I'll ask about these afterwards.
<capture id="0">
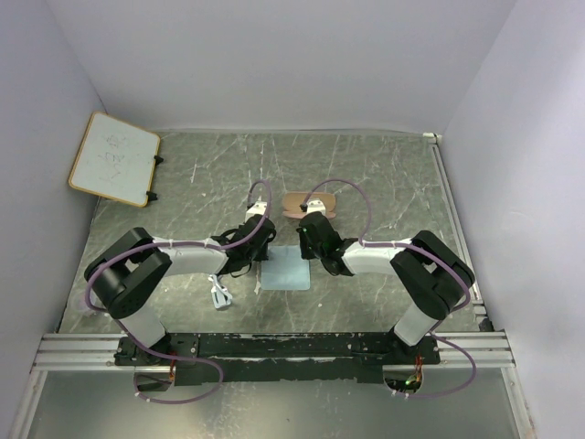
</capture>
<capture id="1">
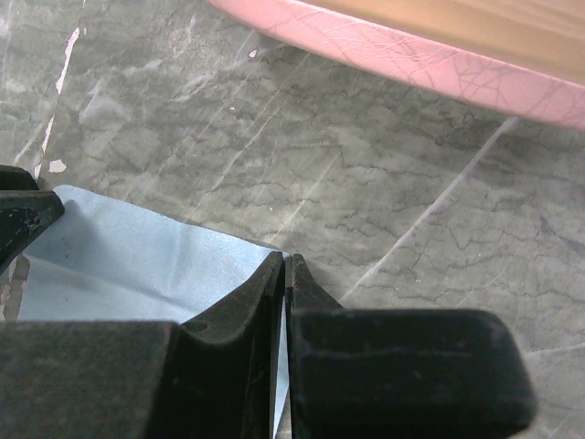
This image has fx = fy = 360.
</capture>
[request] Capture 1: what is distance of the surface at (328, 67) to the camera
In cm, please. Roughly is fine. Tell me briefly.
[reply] Around 15 centimeters.
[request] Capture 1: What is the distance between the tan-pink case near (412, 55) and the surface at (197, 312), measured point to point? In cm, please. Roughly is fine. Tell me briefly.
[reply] ~13 centimeters
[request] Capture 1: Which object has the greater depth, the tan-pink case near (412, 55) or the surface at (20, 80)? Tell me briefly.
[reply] Looks like the surface at (20, 80).
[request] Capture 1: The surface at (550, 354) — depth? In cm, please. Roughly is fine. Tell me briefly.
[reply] The depth is 14 centimeters.
